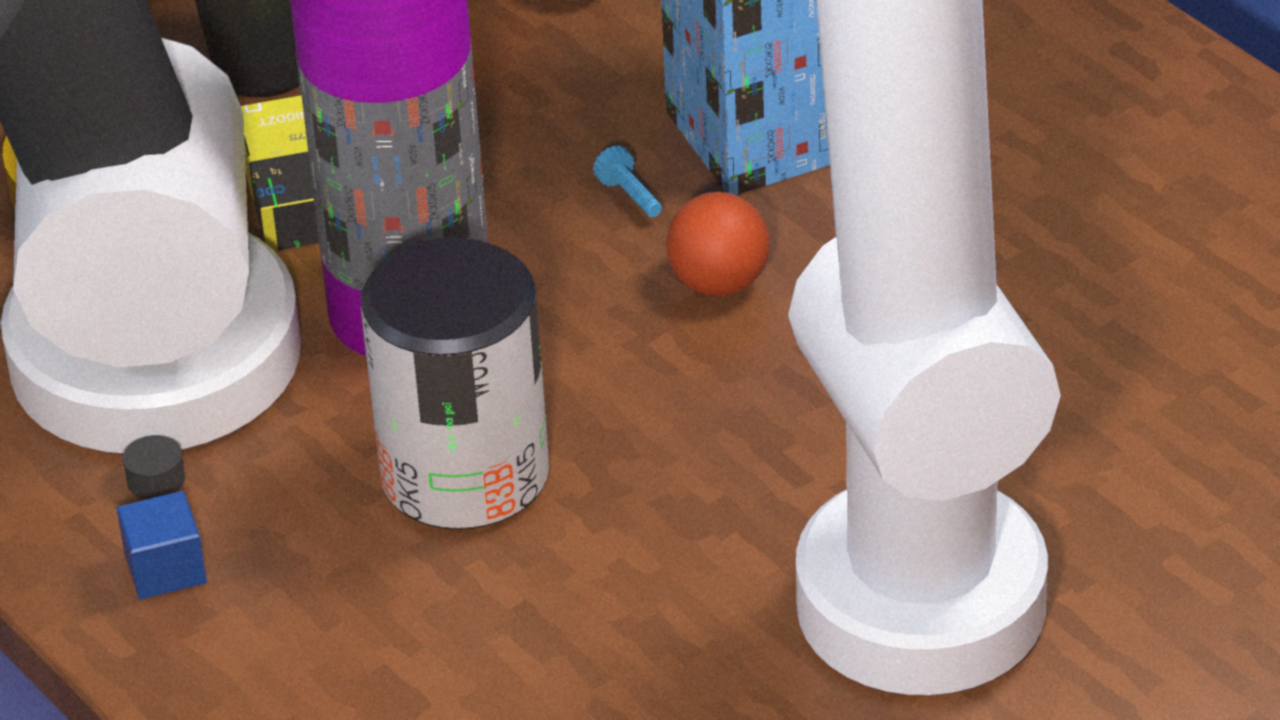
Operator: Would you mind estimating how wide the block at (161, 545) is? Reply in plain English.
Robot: 0.03 metres, roughly.
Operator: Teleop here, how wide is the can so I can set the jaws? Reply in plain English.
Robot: It measures about 0.07 metres.
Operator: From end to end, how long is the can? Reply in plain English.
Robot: 0.13 metres, roughly.
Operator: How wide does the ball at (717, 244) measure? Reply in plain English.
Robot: Probably around 0.05 metres.
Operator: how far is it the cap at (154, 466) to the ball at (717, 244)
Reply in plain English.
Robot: Around 0.27 metres, point to point.
